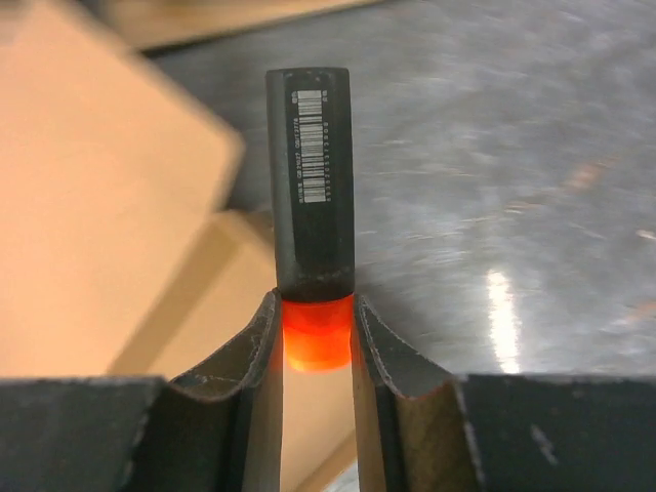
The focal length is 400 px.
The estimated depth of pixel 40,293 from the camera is 12.3 inches.
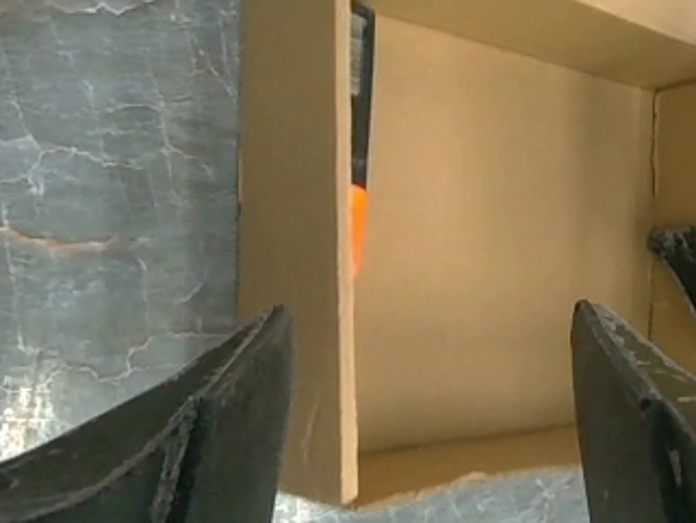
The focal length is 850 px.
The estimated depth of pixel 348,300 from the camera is 9.8 inches.
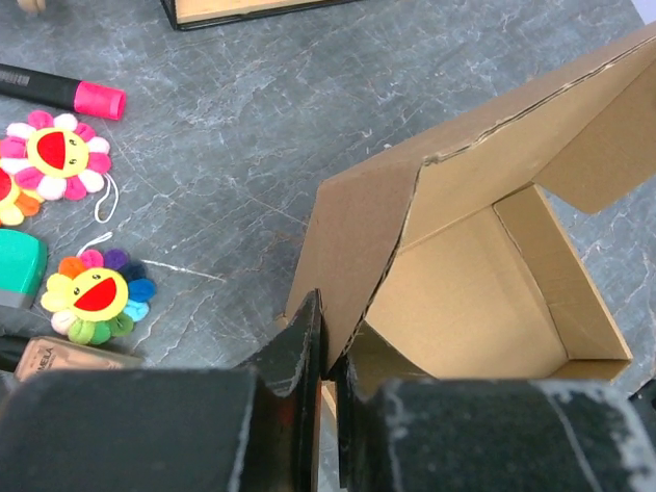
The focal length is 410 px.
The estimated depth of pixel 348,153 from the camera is 15.8 inches.
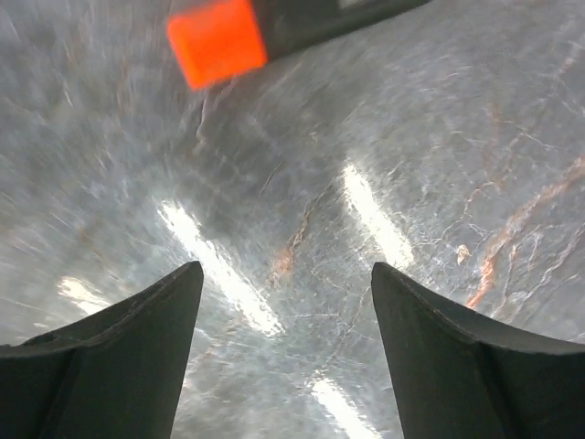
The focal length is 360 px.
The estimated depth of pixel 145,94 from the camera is 6.1 inches.
